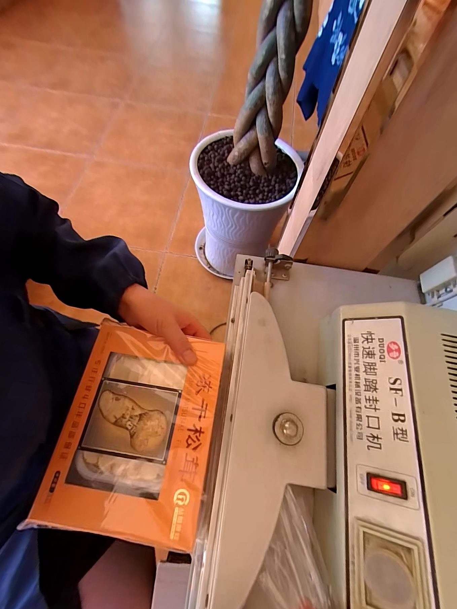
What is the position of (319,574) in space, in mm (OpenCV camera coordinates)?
(83, 245, 227)

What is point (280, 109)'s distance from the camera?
26.27 inches

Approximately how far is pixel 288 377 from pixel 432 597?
18.8 cm

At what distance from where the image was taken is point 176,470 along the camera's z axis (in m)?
0.256

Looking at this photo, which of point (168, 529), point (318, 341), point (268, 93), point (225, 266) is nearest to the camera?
point (168, 529)

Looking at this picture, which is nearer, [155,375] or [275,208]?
[155,375]

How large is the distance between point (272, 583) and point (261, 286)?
31.8 cm

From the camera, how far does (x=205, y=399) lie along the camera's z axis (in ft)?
0.928

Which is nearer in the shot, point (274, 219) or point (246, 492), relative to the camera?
point (246, 492)

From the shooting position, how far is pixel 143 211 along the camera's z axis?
4.150ft

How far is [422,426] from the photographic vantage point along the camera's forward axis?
0.765ft

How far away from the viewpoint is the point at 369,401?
0.260 metres

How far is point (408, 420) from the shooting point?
0.238 m

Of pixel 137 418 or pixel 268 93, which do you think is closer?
pixel 137 418

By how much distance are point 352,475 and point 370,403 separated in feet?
0.232

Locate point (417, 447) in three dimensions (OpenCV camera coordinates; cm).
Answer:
(17.2, 13.0, 22.7)

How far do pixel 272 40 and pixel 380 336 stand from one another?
67.8 cm

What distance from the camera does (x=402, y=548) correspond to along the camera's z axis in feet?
0.669

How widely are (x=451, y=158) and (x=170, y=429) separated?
15.63 inches

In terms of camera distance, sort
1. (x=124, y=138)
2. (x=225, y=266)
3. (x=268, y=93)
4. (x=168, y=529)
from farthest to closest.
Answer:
(x=124, y=138), (x=225, y=266), (x=268, y=93), (x=168, y=529)

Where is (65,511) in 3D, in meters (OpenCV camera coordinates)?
(-0.156, 0.198, 0.239)

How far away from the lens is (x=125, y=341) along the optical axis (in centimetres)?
30.5

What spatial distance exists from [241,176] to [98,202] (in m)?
0.870
